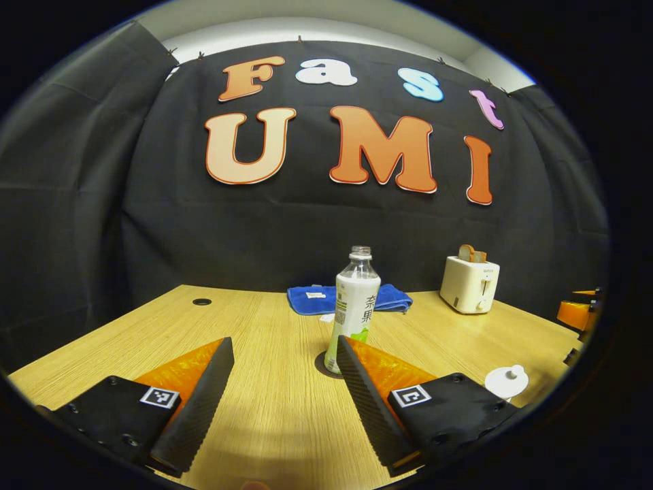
How far into the scene is the folded blue cloth seen at (309,302), counting from the camera? Answer in inches. Reply in plain English. Answer: I'd say 23.0 in.
Between the wooden table seen at (269,408) and the dark round coaster seen at (320,365), which is nearer the lens? Reply in plain English. Answer: That's the wooden table.
Range to the white toaster seen at (469,282)? Answer in inches. Reply in plain English. Answer: Roughly 21.0 in.
dist the wooden table seen at (269,408) to the folded blue cloth seen at (309,302)? Answer in inches. Reply in plain English. Answer: Somewhere around 15.6 in.
Estimate, in the real 3D scene, the distance from the spot at pixel (331,198) to the white toaster seen at (469,282). Answer in inches. Reply in plain English. Answer: About 20.2 in, straight-line.
The spot at pixel (226,308) is it farther from camera than the spot at pixel (343,134)? Answer yes or no. Answer: No
